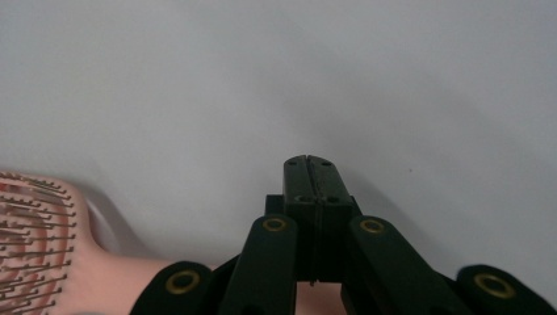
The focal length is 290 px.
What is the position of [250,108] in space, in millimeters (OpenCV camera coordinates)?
(-14, -25, 143)

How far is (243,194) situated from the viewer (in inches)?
5.18

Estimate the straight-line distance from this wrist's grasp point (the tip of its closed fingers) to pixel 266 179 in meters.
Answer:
0.03

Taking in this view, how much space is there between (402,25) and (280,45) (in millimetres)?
67

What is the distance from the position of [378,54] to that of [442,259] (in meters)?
0.10

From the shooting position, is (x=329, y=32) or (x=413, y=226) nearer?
(x=413, y=226)

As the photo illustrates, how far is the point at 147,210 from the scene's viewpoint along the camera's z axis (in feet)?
0.43

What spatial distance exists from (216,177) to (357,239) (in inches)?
3.34

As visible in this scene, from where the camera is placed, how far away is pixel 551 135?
0.434 ft

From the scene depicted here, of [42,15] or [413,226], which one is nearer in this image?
[413,226]

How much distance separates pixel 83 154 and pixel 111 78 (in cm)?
4.3

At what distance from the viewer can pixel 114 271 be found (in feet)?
0.37

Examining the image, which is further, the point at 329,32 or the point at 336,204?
the point at 329,32

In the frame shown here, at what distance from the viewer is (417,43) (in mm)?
150

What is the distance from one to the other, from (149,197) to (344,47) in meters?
0.12

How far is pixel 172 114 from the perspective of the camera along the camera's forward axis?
14.4cm

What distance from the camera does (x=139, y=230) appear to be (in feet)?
0.42

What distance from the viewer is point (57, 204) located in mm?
126

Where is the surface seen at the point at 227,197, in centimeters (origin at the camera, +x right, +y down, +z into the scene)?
(-2.3, 1.9, 13.1)

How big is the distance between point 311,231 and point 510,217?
0.10m

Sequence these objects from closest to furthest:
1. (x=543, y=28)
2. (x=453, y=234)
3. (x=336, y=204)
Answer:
(x=336, y=204) → (x=453, y=234) → (x=543, y=28)

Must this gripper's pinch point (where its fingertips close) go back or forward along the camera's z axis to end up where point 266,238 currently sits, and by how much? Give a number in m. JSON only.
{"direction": "back", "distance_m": 0.048}

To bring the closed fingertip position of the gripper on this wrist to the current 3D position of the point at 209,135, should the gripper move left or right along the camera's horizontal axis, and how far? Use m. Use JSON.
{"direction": "left", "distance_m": 0.042}

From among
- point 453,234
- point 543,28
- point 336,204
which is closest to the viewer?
point 336,204

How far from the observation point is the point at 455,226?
123 mm

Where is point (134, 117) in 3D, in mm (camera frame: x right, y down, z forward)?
(-73, -20, 145)

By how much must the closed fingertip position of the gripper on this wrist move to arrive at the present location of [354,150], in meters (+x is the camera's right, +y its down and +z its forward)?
(0.027, -0.010, 0.023)
